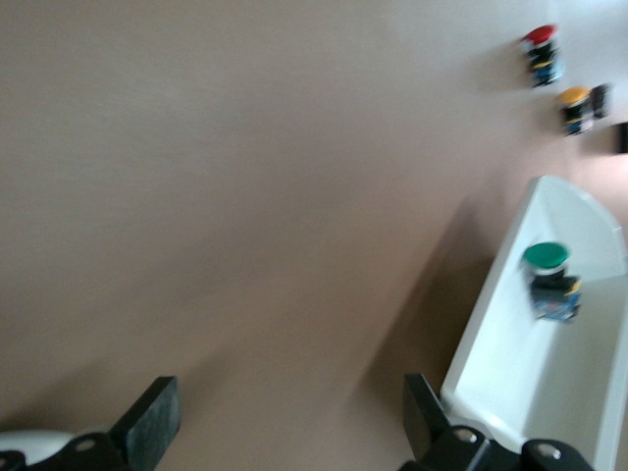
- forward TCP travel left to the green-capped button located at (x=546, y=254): 23.4 centimeters.
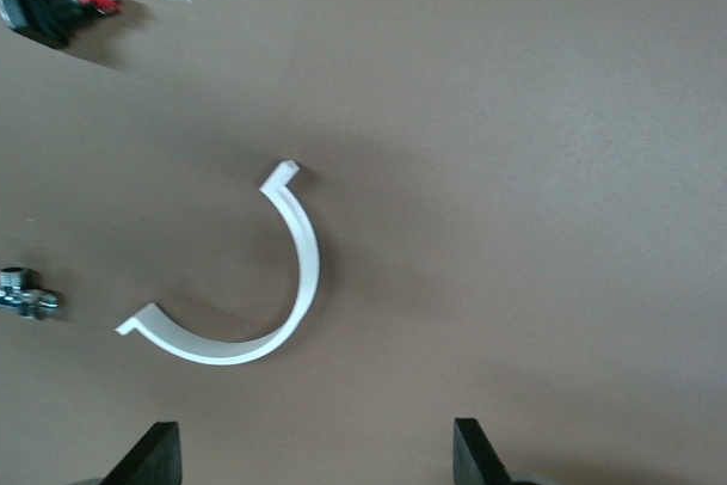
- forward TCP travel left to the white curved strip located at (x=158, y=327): 19.8 centimeters.
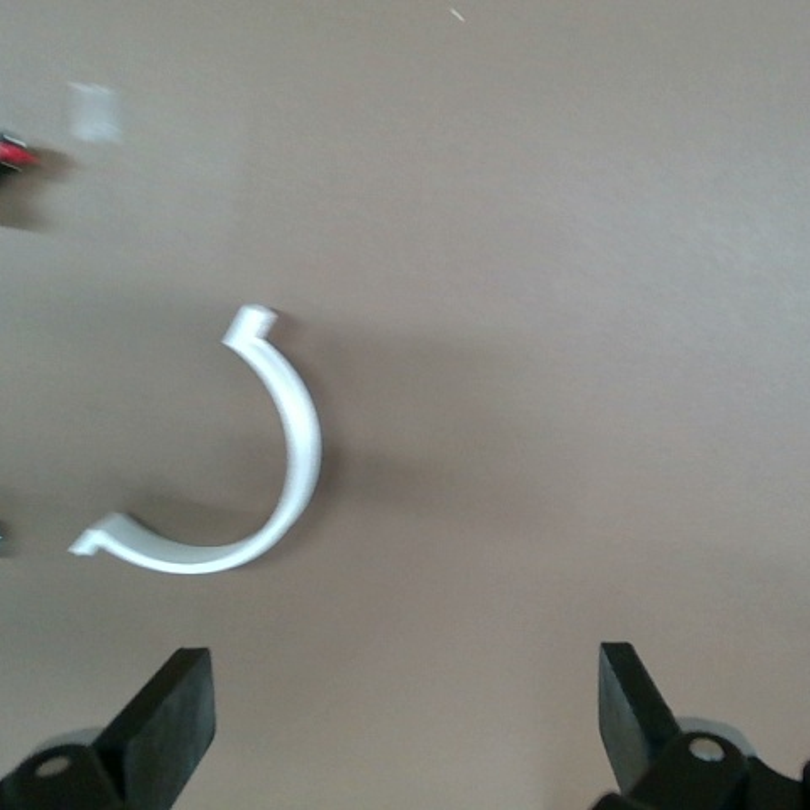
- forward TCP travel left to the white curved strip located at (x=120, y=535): 23.7 centimeters.
